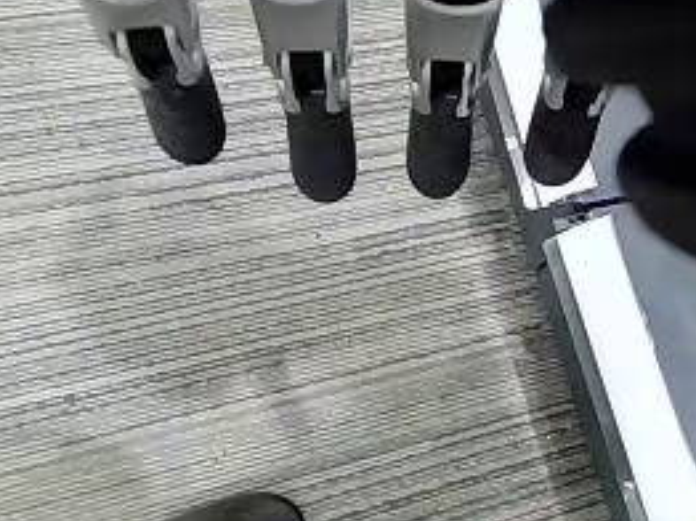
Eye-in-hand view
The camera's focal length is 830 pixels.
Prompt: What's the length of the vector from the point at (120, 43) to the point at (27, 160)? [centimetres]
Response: 44.2 centimetres.

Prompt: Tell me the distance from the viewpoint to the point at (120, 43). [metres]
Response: 0.145 metres.

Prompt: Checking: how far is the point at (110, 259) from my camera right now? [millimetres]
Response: 543 millimetres.

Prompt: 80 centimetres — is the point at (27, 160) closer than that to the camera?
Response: Yes.

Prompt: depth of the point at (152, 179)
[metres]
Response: 0.561 metres.

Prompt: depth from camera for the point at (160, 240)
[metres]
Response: 0.550 metres.

